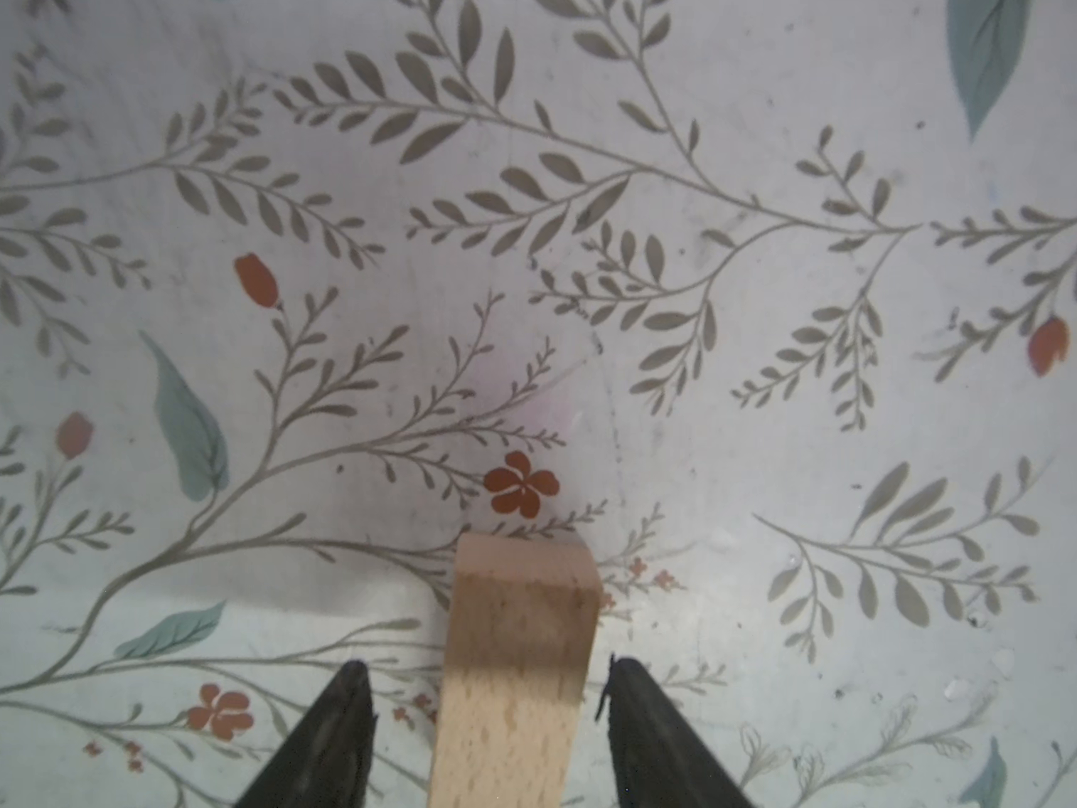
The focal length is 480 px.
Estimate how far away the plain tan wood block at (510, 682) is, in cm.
9.7
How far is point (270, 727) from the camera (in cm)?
11.7
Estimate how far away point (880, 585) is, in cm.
10.8
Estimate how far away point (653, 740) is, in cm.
7.1
